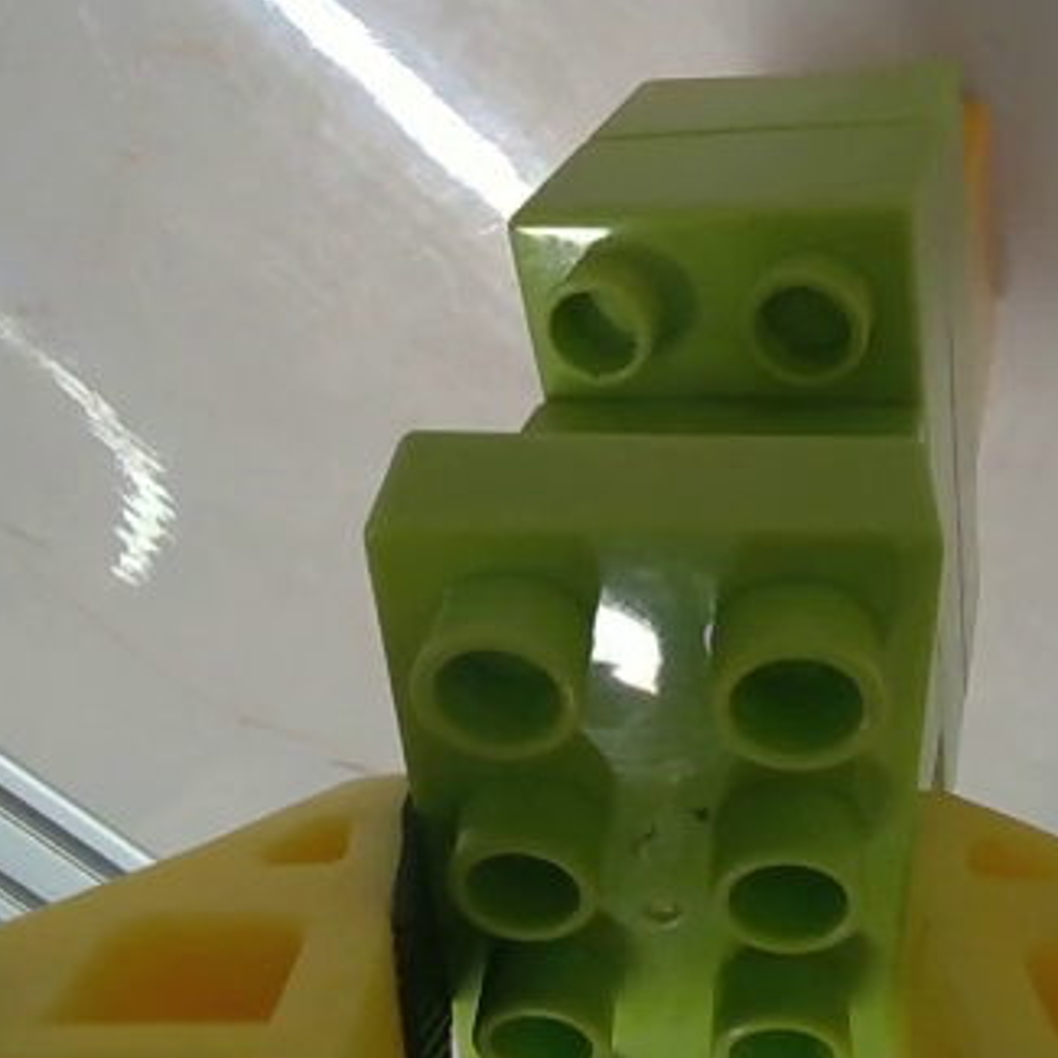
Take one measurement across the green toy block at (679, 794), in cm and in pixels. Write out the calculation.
True size: about 3.1 cm
Edges: (416, 799), (917, 790)
Size in pixels = sqrt((917 - 416)^2 + (799 - 790)^2) = 501 px
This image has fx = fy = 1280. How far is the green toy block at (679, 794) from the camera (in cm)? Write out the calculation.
Distance = focal length * true size / size in pixels = 1280 * 3.1 / 501 = 7.9 cm
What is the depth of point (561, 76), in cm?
17.2
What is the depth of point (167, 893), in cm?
7.3
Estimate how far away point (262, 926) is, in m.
0.07
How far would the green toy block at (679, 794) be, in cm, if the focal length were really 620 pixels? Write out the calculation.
Distance = focal length * true size / size in pixels = 620 * 3.1 / 501 = 3.8 cm
